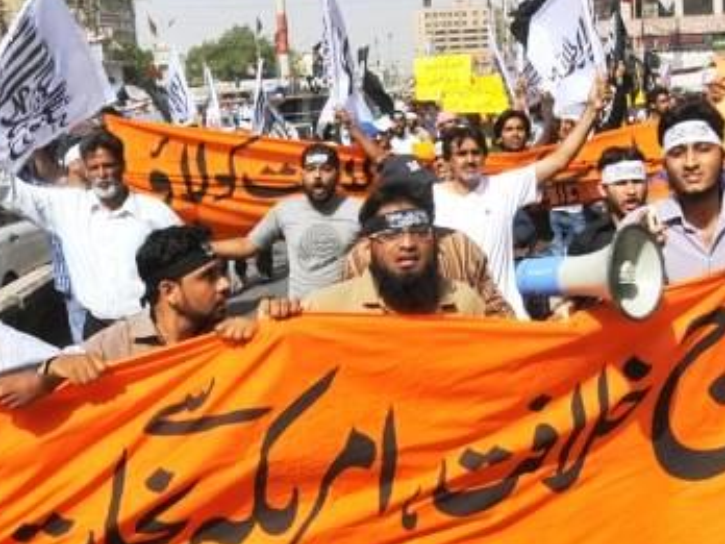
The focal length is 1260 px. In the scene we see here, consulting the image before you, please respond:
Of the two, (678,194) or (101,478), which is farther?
(678,194)

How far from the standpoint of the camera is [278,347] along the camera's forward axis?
335 centimetres

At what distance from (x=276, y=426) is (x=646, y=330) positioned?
1.06 meters

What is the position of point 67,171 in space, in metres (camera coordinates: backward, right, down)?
(-6.61, -1.52, -0.52)

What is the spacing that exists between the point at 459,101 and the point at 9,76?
1007cm

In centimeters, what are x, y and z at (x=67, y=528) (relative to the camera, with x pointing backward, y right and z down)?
(-328, -76, 66)

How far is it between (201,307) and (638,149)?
4994mm

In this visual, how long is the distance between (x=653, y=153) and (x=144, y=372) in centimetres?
525

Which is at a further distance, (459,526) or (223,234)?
(223,234)

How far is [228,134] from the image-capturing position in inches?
326

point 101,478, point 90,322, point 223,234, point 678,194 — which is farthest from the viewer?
point 223,234

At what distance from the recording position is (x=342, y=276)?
236 inches

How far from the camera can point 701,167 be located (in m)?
4.00

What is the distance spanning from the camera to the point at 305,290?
607cm

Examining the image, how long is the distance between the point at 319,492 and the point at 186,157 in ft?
17.1

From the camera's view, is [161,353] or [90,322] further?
[90,322]

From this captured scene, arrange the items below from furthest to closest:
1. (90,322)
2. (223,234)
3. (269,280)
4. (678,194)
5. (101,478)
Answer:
(269,280)
(223,234)
(90,322)
(678,194)
(101,478)

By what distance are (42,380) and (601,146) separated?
5.32 metres

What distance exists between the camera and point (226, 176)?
8329 mm

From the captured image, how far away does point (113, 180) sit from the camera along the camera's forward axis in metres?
5.80

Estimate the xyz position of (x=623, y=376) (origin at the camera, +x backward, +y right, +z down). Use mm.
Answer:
(-3474, 725, 289)

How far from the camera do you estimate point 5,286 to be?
1017cm

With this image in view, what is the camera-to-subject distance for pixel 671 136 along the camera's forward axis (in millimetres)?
4068
